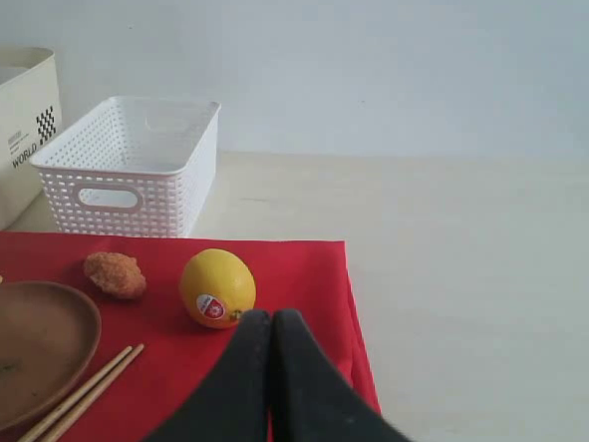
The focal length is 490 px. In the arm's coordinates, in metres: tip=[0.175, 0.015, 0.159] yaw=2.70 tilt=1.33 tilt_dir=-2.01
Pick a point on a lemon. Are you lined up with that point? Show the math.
Lemon: pixel (216, 288)
Spot straight below the gripper: below the picture
Offset right in the picture ≈ -0.038 m
Offset up in the picture ≈ 0.186 m
Picture right, in the arm's axes = (cos(yaw), sin(yaw)) = (cos(2.70), sin(2.70)) = (-0.904, 0.427)
Picture up, in the arm's axes = (-sin(yaw), cos(yaw)) = (-0.427, -0.904)
Move = offset right * picture right + offset up * picture up = -0.038 * (-0.904, 0.427) + 0.186 * (-0.427, -0.904) = (-0.045, -0.184) m
Goal = tip + move = (0.175, 0.015) + (-0.045, -0.184) = (0.130, -0.169) m
Length of the move = sqrt((-0.045)^2 + (-0.184)^2) = 0.189 m
Lined up (within 0.02 m)? 0.189 >= 0.02, so no
